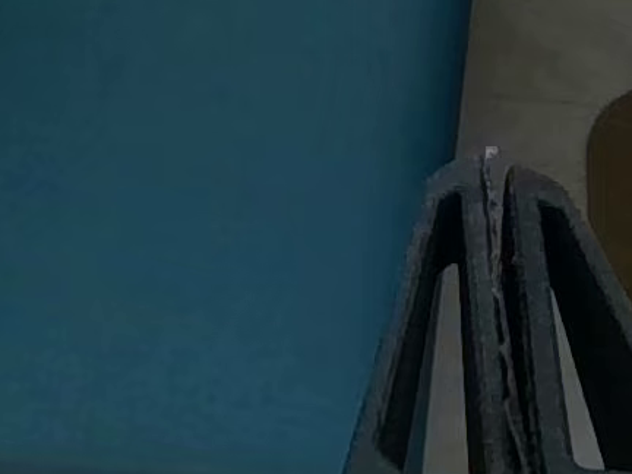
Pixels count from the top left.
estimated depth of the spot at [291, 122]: 66.2 centimetres
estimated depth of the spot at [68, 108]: 68.8 centimetres
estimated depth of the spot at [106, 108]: 68.6 centimetres
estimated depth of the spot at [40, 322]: 56.8 centimetres
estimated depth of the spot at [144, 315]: 56.5 centimetres
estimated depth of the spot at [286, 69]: 70.1 centimetres
